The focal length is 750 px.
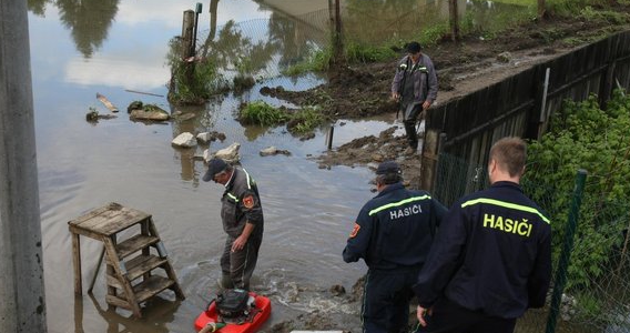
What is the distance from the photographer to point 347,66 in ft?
58.8

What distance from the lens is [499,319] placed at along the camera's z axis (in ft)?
15.7

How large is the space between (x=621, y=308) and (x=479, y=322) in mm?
3680

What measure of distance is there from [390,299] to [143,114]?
29.9 ft

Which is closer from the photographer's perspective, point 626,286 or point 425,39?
point 626,286

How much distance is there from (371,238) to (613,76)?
1029 centimetres

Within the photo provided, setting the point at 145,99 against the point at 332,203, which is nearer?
the point at 332,203

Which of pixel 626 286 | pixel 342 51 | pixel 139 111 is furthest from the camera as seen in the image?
pixel 342 51

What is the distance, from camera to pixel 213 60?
1768 cm

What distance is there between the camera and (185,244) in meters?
9.10

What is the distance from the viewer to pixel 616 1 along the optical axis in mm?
26679

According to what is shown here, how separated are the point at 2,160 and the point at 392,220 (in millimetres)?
3009

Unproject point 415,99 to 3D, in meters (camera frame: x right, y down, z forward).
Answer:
(1.63, -1.09, 12.24)

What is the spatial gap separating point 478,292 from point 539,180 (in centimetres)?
566

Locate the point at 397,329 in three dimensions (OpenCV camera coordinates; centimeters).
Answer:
(69, 136, 627)

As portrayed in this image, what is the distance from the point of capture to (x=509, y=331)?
16.0ft

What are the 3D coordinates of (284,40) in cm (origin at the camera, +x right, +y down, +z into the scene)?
(-87, -358, 2135)

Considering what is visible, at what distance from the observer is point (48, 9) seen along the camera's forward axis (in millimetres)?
24479

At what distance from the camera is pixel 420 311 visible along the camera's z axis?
16.4ft

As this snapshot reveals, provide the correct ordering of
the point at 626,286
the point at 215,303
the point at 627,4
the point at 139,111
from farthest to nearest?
1. the point at 627,4
2. the point at 139,111
3. the point at 626,286
4. the point at 215,303

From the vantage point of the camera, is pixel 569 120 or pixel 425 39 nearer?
pixel 569 120

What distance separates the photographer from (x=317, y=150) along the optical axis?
12936 millimetres

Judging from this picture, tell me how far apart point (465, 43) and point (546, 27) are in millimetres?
3479
